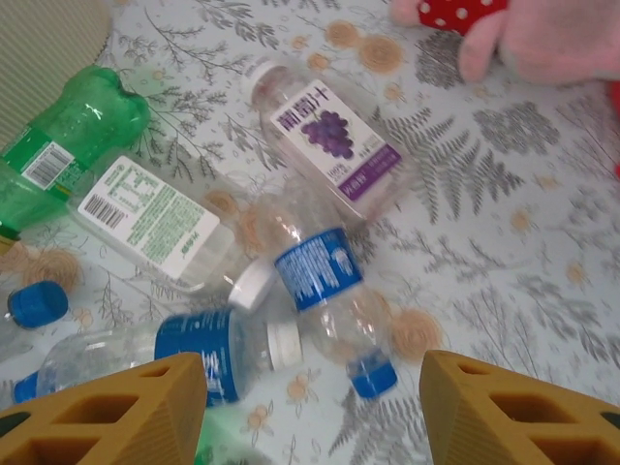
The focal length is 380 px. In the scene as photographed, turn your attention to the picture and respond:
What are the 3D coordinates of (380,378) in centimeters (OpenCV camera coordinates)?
(4.6, 9.8, 25.3)

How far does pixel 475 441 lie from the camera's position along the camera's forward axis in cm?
6.6

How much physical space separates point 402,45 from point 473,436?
360 millimetres

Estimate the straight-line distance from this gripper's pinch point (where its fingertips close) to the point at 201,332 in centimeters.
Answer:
16.0

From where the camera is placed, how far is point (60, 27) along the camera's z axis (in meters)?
0.29

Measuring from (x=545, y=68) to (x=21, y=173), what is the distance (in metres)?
0.39

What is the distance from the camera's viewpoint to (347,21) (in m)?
0.36

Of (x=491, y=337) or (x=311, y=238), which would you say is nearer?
(x=311, y=238)

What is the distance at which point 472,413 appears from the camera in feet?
0.22

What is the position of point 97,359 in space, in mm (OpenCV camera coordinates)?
(-149, 90, 265)

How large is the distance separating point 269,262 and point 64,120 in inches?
7.07

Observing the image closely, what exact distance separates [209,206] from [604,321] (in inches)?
12.45

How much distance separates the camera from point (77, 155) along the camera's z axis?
0.896 feet

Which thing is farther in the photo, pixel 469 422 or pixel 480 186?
pixel 480 186

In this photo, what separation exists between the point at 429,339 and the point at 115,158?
27.4 cm

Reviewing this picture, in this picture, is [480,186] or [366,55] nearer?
[480,186]

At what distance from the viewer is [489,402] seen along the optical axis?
0.220 feet

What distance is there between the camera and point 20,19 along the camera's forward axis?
0.26 metres

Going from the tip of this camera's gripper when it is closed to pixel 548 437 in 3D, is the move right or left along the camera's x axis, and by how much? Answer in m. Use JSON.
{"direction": "right", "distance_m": 0.036}

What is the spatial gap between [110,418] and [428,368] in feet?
0.22

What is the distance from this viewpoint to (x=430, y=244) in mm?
310

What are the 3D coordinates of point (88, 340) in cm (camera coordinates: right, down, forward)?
(-16.3, 8.0, 27.7)

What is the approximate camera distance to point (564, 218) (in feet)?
1.03

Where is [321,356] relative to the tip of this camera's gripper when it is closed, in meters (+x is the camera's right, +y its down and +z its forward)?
(0.007, 0.061, 0.196)

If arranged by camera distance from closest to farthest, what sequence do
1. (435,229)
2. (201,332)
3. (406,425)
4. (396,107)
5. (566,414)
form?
(566,414), (201,332), (406,425), (435,229), (396,107)

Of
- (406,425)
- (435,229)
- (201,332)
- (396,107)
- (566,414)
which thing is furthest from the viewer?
(396,107)

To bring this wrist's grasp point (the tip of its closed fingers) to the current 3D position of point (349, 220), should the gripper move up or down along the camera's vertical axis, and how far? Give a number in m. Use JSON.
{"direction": "up", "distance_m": 0.043}
